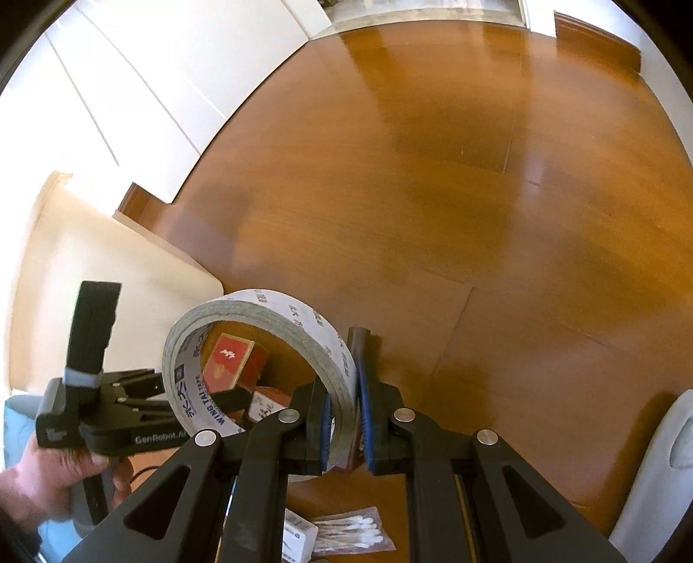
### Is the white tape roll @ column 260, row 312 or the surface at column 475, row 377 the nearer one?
The white tape roll @ column 260, row 312 is closer to the camera.

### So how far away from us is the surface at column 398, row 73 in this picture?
The depth is 319 mm.

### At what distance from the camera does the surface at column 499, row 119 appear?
Approximately 218 mm.

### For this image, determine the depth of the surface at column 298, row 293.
252 mm or so.

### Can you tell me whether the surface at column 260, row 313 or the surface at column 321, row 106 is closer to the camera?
I'd say the surface at column 260, row 313.

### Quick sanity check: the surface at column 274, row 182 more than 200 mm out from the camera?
yes

